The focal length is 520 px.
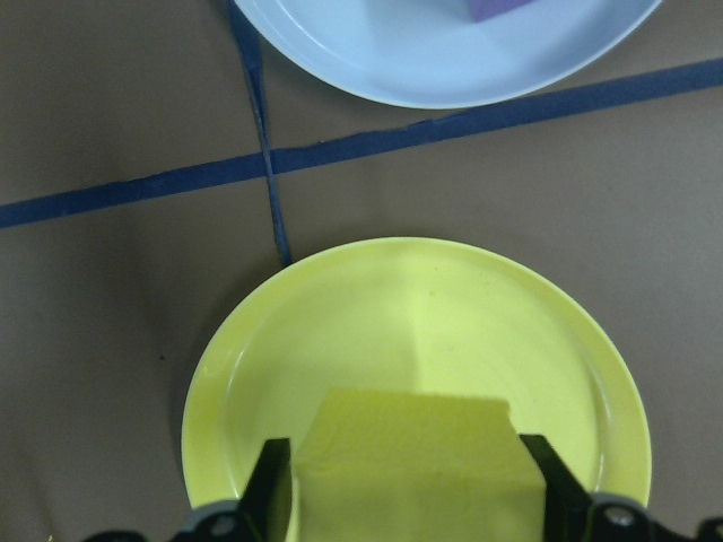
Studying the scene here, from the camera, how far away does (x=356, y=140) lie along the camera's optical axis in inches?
8.68

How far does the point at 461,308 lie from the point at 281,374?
8.5 cm

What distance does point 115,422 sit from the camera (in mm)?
252

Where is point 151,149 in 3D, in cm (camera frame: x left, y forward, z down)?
(9.4, 22.9, -5.3)

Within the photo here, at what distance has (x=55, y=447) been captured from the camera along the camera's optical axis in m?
0.258

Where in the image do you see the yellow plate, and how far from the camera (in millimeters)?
[282,339], 231 millimeters

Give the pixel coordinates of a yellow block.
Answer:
[409, 464]

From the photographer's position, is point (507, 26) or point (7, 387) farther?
point (7, 387)

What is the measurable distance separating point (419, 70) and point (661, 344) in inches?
6.04

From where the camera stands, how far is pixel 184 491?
25.4 centimetres

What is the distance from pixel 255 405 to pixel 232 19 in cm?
16.7

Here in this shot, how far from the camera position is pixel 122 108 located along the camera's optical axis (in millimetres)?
228

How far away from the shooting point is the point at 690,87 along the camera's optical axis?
205mm

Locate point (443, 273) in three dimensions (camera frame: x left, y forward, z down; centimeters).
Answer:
(-3.2, 21.9, 0.2)

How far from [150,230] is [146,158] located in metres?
0.032

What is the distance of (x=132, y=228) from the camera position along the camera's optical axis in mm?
236

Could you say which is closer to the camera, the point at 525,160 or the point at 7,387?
the point at 525,160

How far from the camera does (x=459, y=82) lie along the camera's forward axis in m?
0.206
